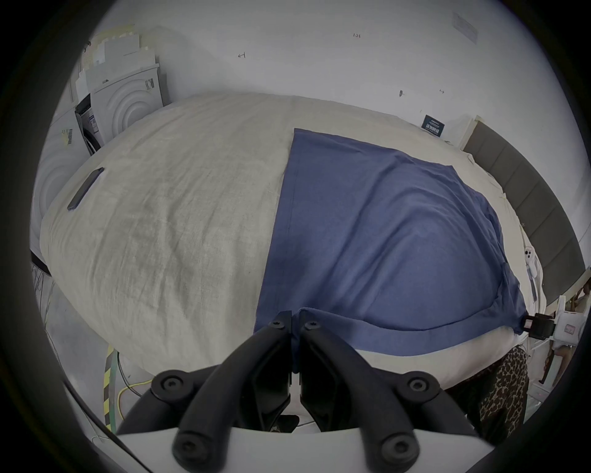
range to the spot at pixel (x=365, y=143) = 0.38 meters
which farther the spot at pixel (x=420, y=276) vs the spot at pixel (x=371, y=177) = the spot at pixel (x=371, y=177)
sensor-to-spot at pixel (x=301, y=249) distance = 0.20 meters
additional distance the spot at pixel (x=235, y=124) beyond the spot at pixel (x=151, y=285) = 0.24 meters
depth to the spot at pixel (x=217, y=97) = 0.68 meters
